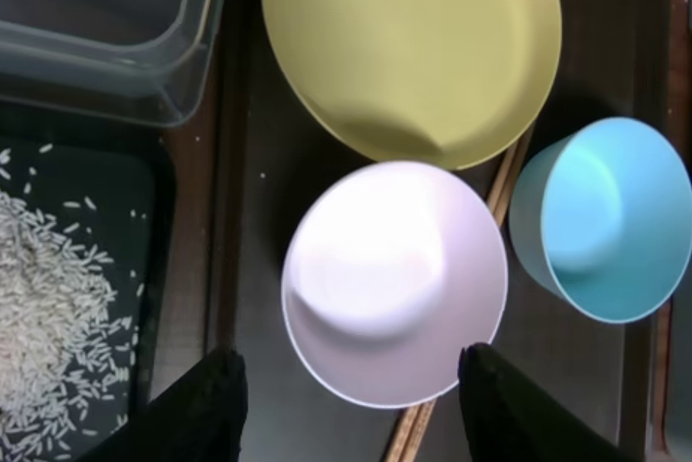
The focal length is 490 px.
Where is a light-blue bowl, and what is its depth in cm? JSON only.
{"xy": [603, 202], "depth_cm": 33.0}
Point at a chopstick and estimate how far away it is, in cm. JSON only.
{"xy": [413, 422], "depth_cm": 28.9}
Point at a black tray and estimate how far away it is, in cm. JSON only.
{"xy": [108, 165], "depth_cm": 23.5}
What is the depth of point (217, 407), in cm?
7.6
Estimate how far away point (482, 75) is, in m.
0.300
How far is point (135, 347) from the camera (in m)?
0.239
